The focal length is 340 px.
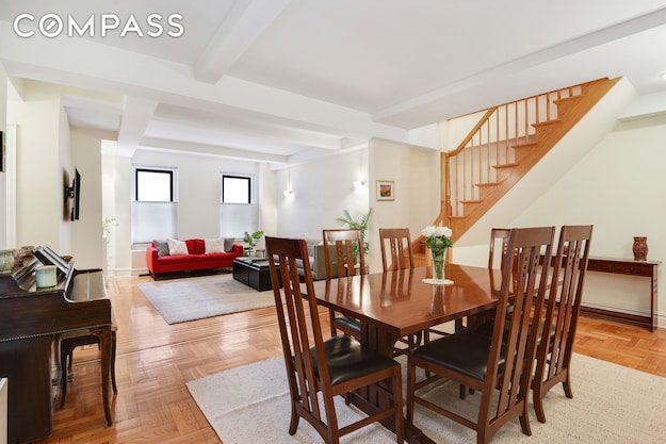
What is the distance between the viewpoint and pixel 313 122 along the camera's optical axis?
13.1 feet

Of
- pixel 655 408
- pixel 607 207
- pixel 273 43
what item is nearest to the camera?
pixel 655 408

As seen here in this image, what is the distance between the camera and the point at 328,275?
2.26 metres

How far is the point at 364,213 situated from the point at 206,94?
369 cm

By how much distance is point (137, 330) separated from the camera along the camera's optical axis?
3.54 meters

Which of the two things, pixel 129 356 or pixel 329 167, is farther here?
pixel 329 167

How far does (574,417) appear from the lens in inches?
76.7

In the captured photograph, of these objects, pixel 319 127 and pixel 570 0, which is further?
pixel 319 127

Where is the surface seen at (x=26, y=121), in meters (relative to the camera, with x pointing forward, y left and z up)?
(3.46, 3.14, 1.03)

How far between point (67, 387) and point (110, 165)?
17.9 ft

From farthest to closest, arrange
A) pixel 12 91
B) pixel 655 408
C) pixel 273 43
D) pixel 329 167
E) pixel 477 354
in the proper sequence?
pixel 329 167
pixel 12 91
pixel 273 43
pixel 655 408
pixel 477 354

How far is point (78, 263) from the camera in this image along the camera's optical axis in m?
4.92

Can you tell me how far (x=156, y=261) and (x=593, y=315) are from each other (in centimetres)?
684

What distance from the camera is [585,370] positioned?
8.42ft

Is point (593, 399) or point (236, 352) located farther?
point (236, 352)

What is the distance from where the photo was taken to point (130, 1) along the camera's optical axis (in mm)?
2176

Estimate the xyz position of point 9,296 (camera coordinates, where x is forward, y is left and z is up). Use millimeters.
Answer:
(1682, 1608, -370)

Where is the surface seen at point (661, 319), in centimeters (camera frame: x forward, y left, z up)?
(366, -355, -106)

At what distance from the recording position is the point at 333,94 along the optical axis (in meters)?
3.82

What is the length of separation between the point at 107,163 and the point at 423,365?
7.14 metres

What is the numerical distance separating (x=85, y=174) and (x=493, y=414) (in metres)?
5.75

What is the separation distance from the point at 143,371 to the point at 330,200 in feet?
16.2

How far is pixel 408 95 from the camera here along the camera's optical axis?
3861 mm
